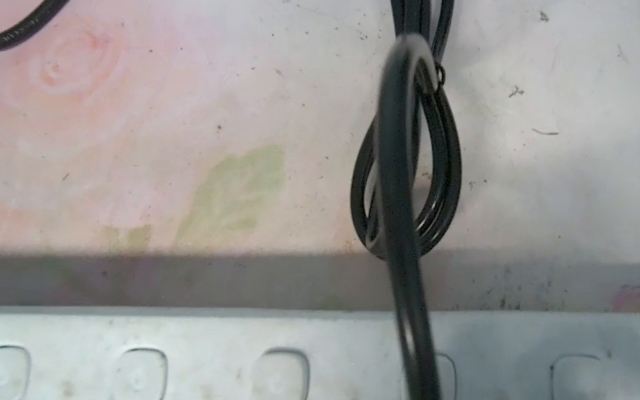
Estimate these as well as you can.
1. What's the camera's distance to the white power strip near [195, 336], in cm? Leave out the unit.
13.0
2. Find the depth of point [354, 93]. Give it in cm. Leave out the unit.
17.2
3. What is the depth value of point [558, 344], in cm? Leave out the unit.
10.3
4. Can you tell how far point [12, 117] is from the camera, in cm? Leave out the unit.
21.1
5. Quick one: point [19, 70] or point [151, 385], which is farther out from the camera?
point [19, 70]
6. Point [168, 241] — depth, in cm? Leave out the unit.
18.0
